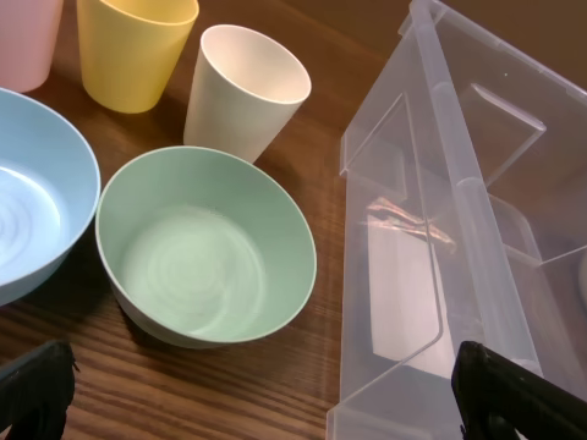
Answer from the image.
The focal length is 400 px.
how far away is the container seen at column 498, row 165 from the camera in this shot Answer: 41.4 cm
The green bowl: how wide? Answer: 11.3 cm
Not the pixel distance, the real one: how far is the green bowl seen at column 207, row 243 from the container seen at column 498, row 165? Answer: 33.1 cm
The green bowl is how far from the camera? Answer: 25.3 cm
